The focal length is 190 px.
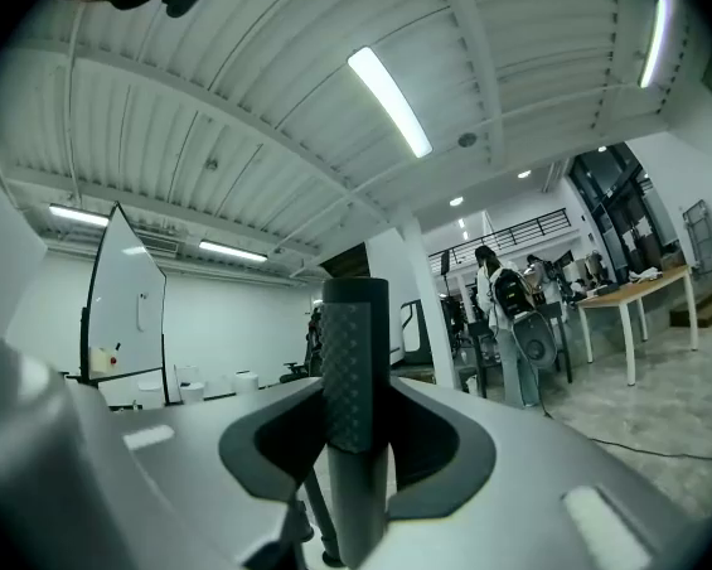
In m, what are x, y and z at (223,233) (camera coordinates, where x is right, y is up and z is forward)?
(-2.089, 0.808, 2.634)

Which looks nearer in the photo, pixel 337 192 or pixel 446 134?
pixel 446 134

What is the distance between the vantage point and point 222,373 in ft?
10.412

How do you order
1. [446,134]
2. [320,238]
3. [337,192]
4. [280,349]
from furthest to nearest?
[280,349], [320,238], [337,192], [446,134]

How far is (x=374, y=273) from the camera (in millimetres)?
3303

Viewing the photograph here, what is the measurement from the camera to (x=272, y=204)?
2.523 meters

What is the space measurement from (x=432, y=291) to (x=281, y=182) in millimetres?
2427

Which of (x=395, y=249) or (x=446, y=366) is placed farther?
(x=395, y=249)

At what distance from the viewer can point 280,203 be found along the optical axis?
2543 millimetres

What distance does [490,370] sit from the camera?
2.039 m

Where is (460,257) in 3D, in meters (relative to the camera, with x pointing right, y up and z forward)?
(4.381, 1.151, 7.346)

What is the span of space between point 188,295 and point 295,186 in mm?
3019

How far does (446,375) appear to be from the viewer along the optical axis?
213.8 centimetres

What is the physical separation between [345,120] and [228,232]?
228.0 cm

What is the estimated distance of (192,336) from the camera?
2948mm

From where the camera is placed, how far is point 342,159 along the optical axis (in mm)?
2003

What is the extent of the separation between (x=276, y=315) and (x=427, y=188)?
4218 millimetres
